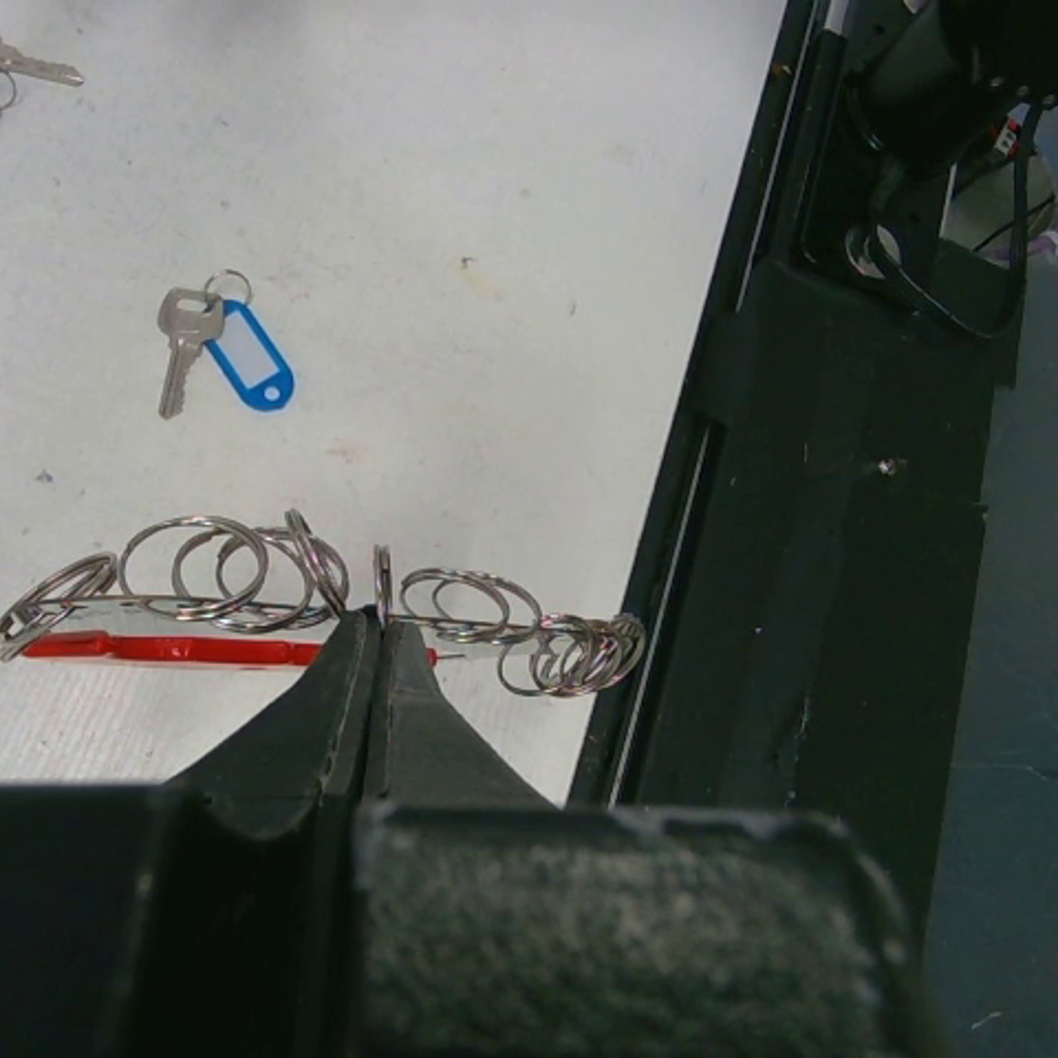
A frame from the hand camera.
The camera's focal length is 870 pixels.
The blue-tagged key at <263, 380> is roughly 2.2 cm across.
